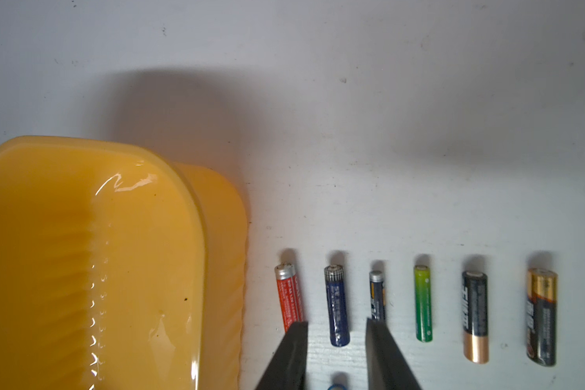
> Determine whether the green battery at pixel x=423, y=301 is within 5.3 cm of the end-effector fingertips.
No.
> Is the red battery at pixel x=287, y=282 left or right of the robot hand?
Left, no doubt.
> Say whether the dark battery at pixel x=540, y=278 is less than 5 cm from the pincer tips.
No.
> Determine the axial distance between the fingertips and the red battery at pixel x=287, y=282.
Around 6.9 cm to go.
